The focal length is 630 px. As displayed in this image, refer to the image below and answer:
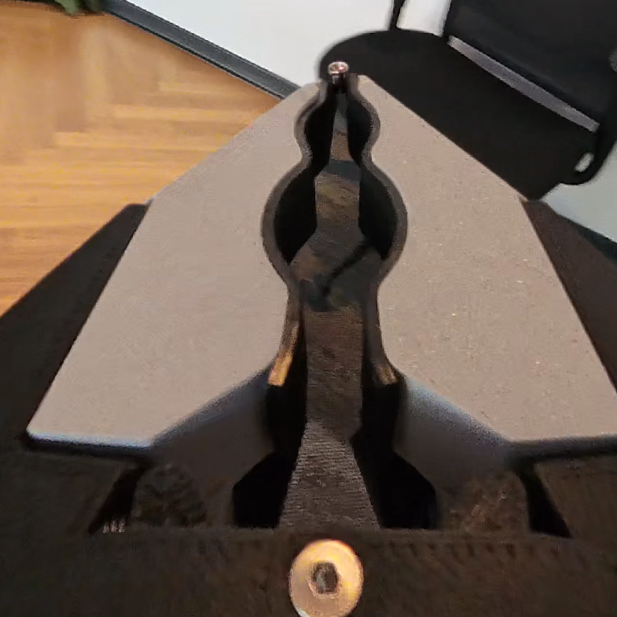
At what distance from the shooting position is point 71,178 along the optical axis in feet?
4.644

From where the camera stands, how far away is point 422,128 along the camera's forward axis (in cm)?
10.8

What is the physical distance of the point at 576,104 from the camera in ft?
4.260

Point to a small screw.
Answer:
[337,67]

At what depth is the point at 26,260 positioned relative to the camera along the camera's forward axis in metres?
1.250

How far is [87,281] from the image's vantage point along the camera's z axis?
87 mm
